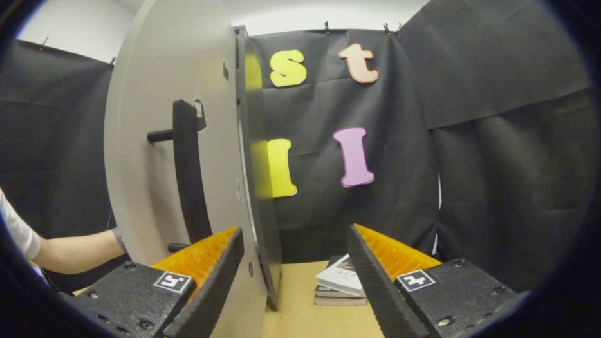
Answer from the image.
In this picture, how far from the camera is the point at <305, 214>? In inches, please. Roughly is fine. 35
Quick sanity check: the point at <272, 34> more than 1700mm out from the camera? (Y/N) N.
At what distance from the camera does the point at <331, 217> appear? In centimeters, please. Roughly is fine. 88
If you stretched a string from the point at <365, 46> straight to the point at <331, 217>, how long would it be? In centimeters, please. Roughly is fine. 99
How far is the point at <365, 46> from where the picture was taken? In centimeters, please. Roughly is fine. 86
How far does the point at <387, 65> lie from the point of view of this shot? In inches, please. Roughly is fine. 33
